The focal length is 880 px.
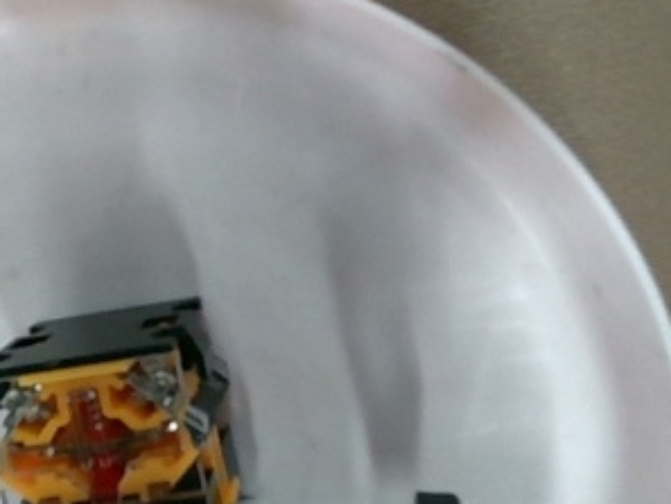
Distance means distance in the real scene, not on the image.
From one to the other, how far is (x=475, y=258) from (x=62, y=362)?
2.74 inches

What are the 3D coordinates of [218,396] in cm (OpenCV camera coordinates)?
(-2.0, 2.4, 14.7)

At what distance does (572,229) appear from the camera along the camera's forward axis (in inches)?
5.58

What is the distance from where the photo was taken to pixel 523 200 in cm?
14.3

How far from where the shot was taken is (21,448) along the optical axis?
0.439ft

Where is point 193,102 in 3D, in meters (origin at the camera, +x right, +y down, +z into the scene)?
(-0.024, -0.025, 0.143)

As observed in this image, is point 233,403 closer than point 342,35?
No

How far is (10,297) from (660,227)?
11.4 cm

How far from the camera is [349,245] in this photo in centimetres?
15.1

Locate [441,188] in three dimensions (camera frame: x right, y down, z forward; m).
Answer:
(0.017, -0.011, 0.146)

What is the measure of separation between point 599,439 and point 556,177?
1.91 inches

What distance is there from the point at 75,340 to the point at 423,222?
61mm

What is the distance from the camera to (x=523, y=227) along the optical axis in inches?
5.75

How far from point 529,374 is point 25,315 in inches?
3.52

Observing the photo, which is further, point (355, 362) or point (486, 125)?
point (355, 362)

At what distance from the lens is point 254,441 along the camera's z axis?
0.530 ft

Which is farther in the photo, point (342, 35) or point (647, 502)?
point (647, 502)

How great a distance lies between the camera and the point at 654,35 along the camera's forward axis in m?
0.15

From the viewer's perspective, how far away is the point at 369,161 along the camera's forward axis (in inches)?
5.75

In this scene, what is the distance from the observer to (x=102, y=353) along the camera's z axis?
0.437 ft

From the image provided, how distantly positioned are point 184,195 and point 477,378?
60 mm
